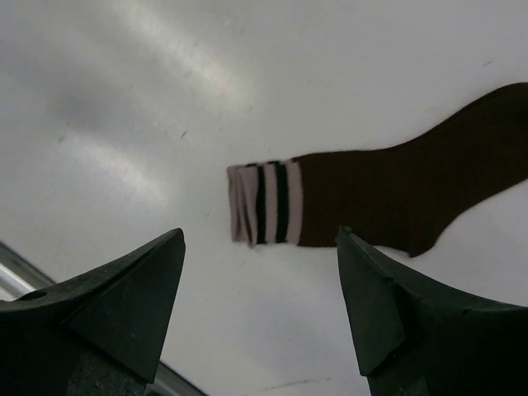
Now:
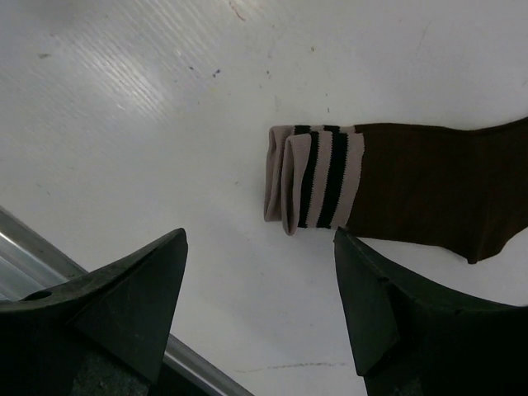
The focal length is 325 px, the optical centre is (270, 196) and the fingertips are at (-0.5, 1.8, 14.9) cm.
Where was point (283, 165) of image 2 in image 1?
[238, 193]
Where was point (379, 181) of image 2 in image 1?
[318, 197]
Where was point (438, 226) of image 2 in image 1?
[376, 228]
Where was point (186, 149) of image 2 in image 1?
[165, 193]
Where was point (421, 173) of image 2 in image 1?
[350, 186]
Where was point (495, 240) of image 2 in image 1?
[427, 234]
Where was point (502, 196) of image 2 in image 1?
[420, 197]
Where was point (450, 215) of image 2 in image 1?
[382, 218]
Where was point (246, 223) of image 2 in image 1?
[218, 246]
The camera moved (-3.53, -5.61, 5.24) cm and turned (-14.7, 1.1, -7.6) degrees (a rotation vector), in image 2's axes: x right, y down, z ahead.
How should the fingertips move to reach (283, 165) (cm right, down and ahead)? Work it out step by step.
In image 1: (238, 193)
Lens distortion: small
Corrected for the turn = (238, 193) rotated by (14.7, -1.1, 7.6) degrees = (237, 103)
Shift in y = 103 − 165 = -62 px
Pixels from centre = 103 − 196 = -93 px
Depth = (focal length × move down − pixels from centre × move ahead) / shift = (325 × (-5.61) − (-93) × 5.24) / (-62) = (-1823.25 − (-487.32)) / (-62) = -1335.93 / (-62) = 21.5 cm
Right of the camera = (x − centre x) × depth / focal length = (283 − 270) × 21.5 / 325 = 0.9 cm
Down from the camera = (y − centre y) × depth / focal length = (165 − 196) × 21.5 / 325 = -2.1 cm
Offset = (right, down, depth) − fingertips = (0.9, -2.1, 21.5) − (-0.5, 1.8, 14.9) = (1.4, -3.9, 6.6) cm
If I closed now, would that point be between the fingertips? no
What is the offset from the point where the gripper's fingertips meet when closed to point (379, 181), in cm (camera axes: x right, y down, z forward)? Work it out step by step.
In image 1: (318, 197)
Lens distortion: small
Corrected for the turn = (318, 197) rotated by (14.7, -1.1, 7.6) degrees = (318, 118)
Shift in y = 118 − 181 = -63 px
Pixels from centre = 118 − 196 = -78 px
Depth = (focal length × move down − pixels from centre × move ahead) / shift = (325 × (-5.61) − (-78) × 5.24) / (-63) = (-1823.25 − (-408.72)) / (-63) = -1414.53 / (-63) = 22.5 cm
Right of the camera = (x − centre x) × depth / focal length = (379 − 270) × 22.5 / 325 = 7.5 cm
Down from the camera = (y − centre y) × depth / focal length = (181 − 196) × 22.5 / 325 = -1.0 cm
Offset = (right, down, depth) − fingertips = (7.5, -1.0, 22.5) − (-0.5, 1.8, 14.9) = (8.0, -2.8, 7.6) cm
If I closed now, would that point be between the fingertips? no
